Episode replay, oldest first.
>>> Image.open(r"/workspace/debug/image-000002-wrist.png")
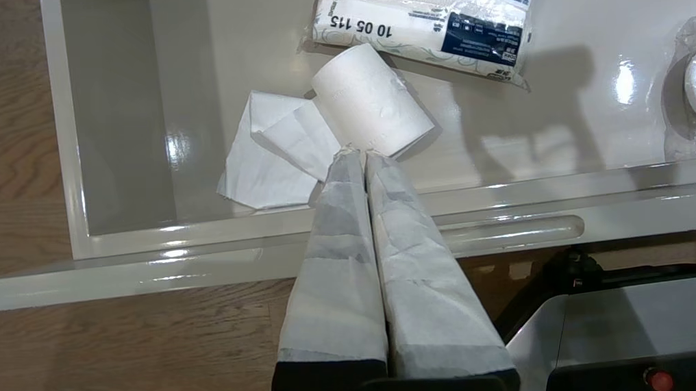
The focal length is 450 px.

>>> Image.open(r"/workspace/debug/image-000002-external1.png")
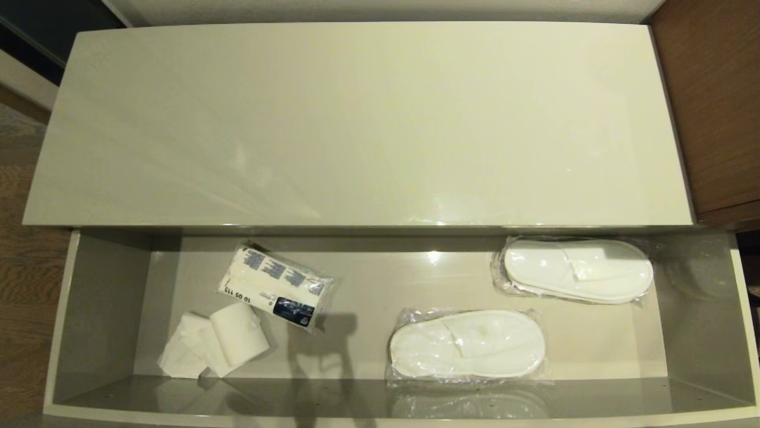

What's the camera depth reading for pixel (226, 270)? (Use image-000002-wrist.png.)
Approximately 24.0 cm.
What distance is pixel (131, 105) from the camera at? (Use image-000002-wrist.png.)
Approximately 37.7 cm.
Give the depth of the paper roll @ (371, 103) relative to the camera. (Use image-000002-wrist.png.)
Approximately 39.2 cm.
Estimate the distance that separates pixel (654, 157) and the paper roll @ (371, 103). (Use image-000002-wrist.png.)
Approximately 28.0 cm.
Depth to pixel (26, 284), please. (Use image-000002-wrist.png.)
Approximately 24.0 cm.
